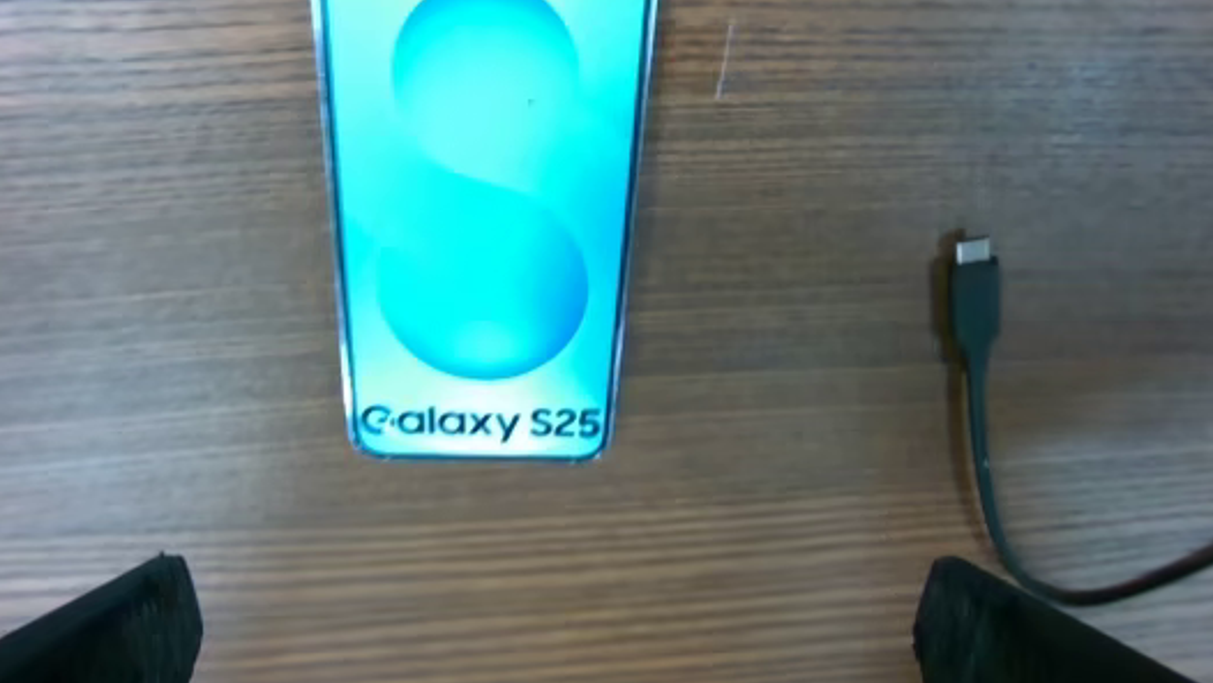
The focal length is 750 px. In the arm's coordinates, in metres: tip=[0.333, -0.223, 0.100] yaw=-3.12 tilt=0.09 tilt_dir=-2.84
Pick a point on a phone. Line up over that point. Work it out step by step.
Phone: at (485, 10)
Where the gripper would land: (529, 294)
Gap right in the image ≈ -0.009 m
Gap up in the image ≈ 0.066 m
Image right, in the arm's axes = (cos(yaw), sin(yaw)) = (cos(-3.12), sin(-3.12)) = (-1.000, -0.022)
Image up, in the arm's axes = (-sin(yaw), cos(yaw)) = (0.022, -1.000)
Move = gap right × image right + gap up × image up = -0.009 × (-1.000, -0.022) + 0.066 × (0.022, -1.000) = (0.010, -0.066) m
Goal = tip + move = (0.333, -0.223) + (0.010, -0.066) = (0.343, -0.289) m
Distance to move = √(0.010² + (-0.066)²) = 0.067 m
Lined up before moving (within 0.02 m)? 0.067 ≥ 0.02, so no
